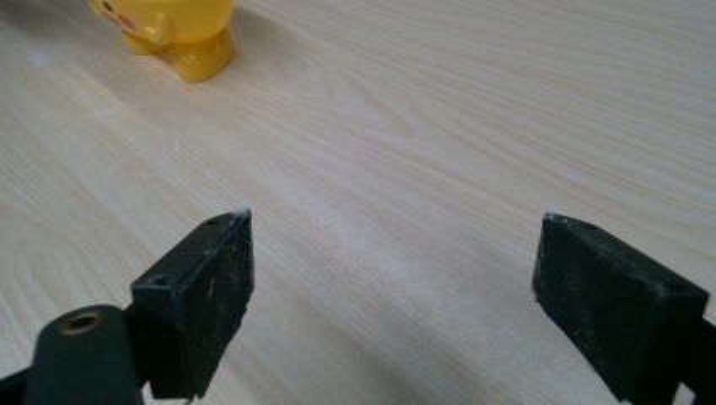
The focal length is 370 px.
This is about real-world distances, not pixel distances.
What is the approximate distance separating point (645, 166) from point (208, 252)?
8.13 inches

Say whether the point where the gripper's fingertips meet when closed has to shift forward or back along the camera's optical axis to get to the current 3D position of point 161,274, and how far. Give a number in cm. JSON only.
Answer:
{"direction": "back", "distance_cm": 4.9}

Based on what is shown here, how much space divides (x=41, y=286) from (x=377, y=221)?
15.0 cm

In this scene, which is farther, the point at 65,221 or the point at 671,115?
the point at 671,115

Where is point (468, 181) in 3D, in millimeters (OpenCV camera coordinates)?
(55, -10, 182)

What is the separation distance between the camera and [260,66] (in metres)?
0.246

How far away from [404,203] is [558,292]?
0.092 m

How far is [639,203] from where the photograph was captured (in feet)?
0.555

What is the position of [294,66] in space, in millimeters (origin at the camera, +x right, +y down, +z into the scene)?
(-42, -90, 245)

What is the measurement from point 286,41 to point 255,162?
11.7 cm

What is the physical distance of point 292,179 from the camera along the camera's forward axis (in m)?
0.187

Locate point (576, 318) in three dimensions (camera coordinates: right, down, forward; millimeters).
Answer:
(51, 27, 85)

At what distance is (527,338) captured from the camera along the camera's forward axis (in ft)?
0.449

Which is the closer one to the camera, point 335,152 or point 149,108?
point 335,152

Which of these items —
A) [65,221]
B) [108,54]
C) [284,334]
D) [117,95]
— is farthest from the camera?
[108,54]

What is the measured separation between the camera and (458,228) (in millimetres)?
166

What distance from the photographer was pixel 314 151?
0.198m

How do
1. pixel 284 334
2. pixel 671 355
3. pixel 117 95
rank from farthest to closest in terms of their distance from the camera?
pixel 117 95
pixel 284 334
pixel 671 355

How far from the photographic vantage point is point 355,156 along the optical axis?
19.5cm

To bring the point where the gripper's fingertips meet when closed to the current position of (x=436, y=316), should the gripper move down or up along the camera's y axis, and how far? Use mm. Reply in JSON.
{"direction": "down", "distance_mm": 38}

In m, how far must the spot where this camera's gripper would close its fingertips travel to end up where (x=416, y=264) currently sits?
0.051

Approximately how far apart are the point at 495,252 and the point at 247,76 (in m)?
0.187

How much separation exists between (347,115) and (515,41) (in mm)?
134

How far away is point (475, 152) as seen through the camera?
192 millimetres

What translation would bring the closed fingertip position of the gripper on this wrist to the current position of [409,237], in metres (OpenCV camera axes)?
(0.014, 0.009, 0.052)

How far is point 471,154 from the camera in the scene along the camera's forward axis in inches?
7.55
